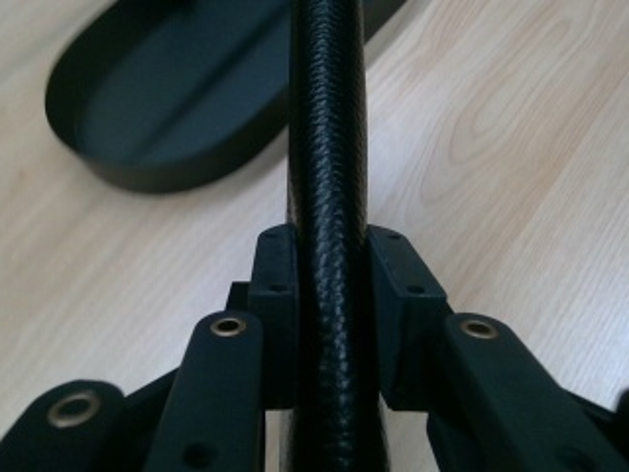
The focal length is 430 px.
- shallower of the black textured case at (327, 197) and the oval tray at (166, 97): the black textured case
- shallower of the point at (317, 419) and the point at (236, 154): the point at (317, 419)
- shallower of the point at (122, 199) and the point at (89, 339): the point at (89, 339)
